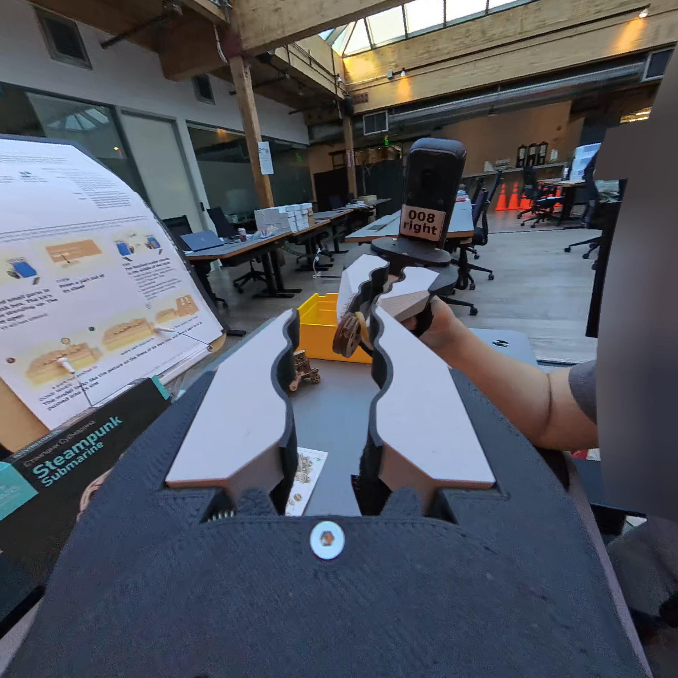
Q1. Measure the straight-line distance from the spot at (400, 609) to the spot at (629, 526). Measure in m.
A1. 0.729 m.

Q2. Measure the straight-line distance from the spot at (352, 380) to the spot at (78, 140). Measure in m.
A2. 4.872 m.

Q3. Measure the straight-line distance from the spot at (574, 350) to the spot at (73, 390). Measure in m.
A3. 2.459 m.

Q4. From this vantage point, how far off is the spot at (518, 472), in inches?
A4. 2.6 in.

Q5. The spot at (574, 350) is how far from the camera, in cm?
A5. 194.5 cm.

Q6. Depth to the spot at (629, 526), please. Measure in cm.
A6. 50.8 cm.

